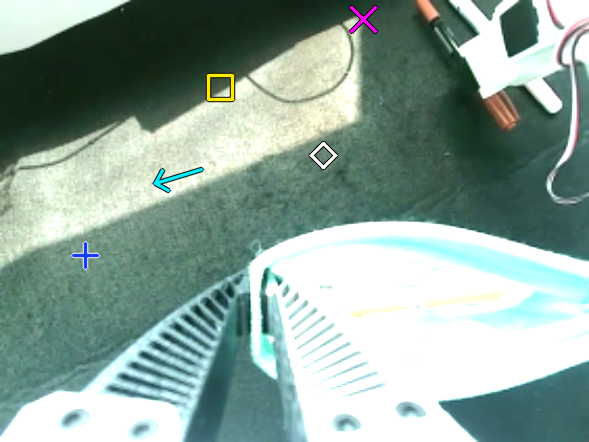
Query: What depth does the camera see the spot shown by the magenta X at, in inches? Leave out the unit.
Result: 11.2
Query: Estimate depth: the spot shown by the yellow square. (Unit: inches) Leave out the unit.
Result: 11.4
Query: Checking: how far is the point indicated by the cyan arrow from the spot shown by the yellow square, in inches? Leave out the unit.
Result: 3.1
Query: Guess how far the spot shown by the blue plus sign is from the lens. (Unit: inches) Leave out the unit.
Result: 11.3
